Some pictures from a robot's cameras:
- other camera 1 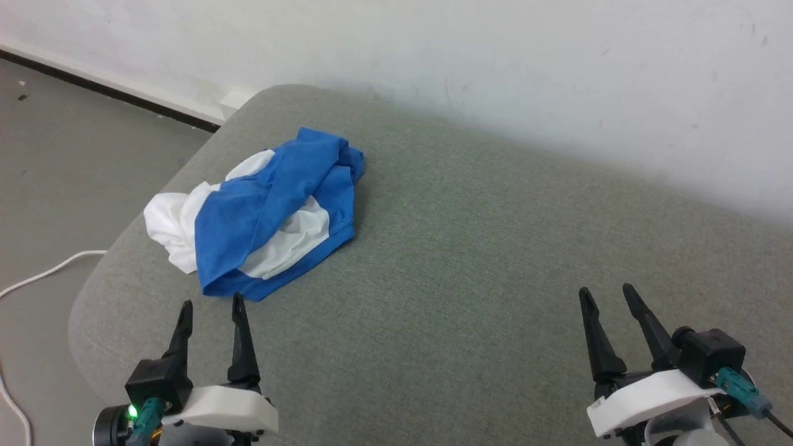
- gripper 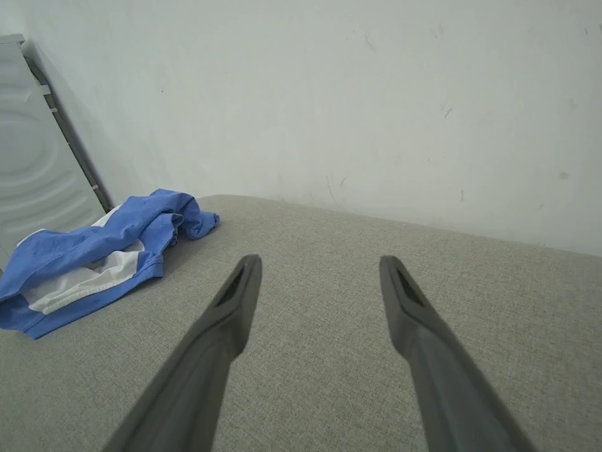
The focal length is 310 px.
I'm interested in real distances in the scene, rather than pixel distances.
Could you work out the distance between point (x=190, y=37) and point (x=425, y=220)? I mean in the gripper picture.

0.632 meters

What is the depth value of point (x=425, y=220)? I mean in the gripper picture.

0.533 meters

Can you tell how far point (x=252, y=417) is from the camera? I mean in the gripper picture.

0.208 meters

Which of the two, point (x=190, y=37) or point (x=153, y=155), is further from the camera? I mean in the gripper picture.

point (x=153, y=155)

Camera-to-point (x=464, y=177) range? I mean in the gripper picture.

0.453 meters

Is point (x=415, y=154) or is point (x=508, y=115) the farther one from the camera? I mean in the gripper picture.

point (x=415, y=154)

